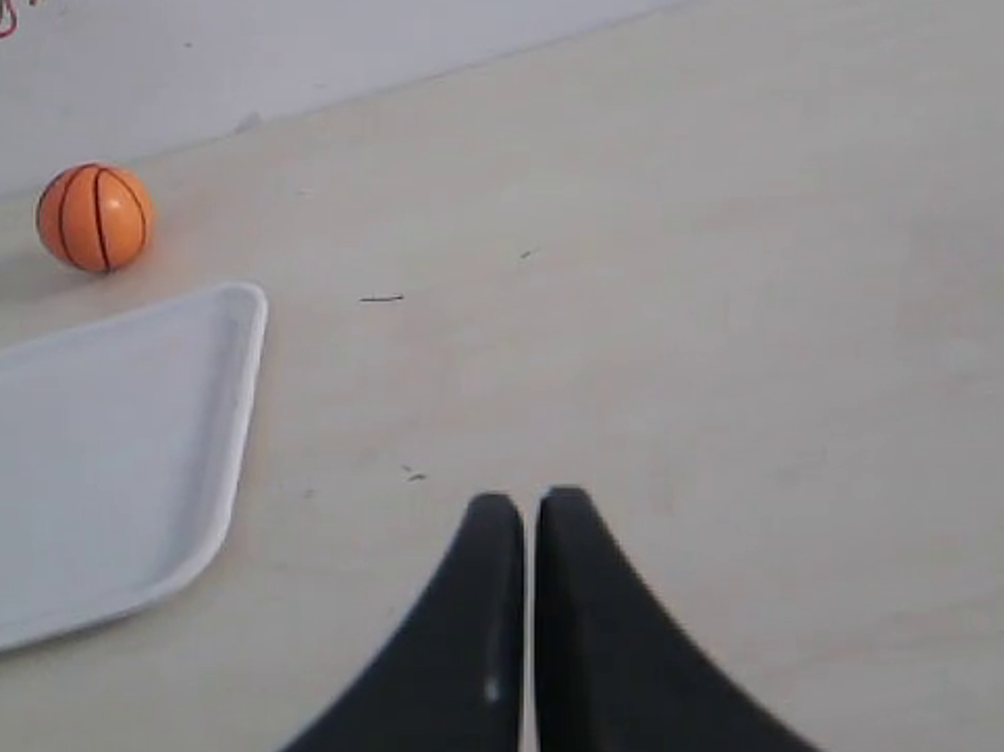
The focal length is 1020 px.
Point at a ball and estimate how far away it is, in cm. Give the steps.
Pixel: (94, 217)
Edges: (94, 165), (94, 271)
Span in pixels = 271 - 165 = 106 px
Physical span ~ 5.7 cm
Distance = focal length * physical span / span in pixels = 1020 * 5.7 / 106 = 54.8 cm
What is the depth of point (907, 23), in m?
0.552
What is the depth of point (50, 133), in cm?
68.8
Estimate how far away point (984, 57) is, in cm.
50.1
